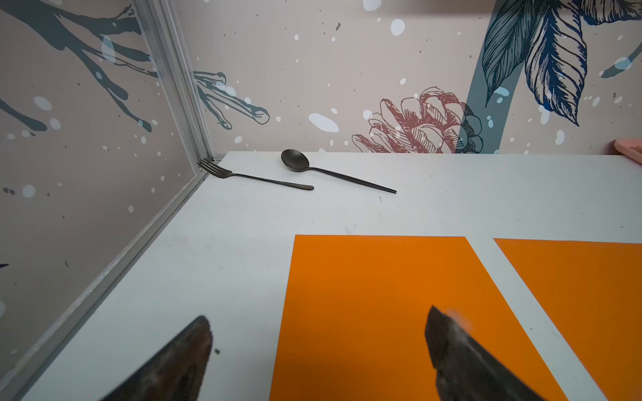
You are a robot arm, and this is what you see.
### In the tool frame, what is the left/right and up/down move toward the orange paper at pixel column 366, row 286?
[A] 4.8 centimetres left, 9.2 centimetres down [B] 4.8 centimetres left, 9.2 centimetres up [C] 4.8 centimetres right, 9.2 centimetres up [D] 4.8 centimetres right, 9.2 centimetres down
D

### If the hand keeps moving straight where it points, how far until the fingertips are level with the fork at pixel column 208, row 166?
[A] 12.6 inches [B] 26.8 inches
A

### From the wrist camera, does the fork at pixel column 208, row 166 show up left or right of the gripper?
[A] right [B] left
B

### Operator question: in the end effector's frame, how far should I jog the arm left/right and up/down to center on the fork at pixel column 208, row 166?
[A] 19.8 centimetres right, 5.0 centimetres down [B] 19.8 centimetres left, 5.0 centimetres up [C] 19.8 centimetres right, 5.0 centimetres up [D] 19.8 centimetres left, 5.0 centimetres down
D

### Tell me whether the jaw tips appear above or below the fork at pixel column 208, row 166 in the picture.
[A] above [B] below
B

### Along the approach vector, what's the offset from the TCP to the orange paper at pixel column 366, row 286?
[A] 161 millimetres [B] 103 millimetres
B

